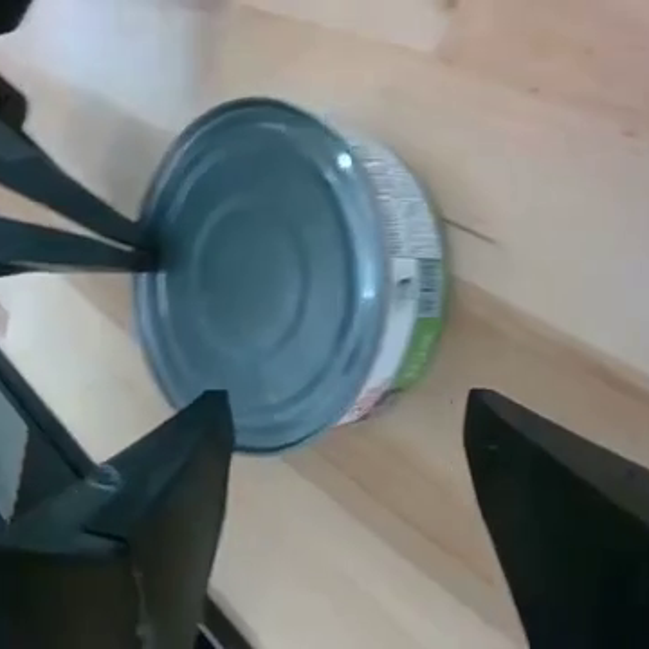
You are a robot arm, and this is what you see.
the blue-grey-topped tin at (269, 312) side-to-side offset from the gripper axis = 1.9 cm left.
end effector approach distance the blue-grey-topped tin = 3.7 cm.
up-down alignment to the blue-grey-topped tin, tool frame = 0.8 cm up.
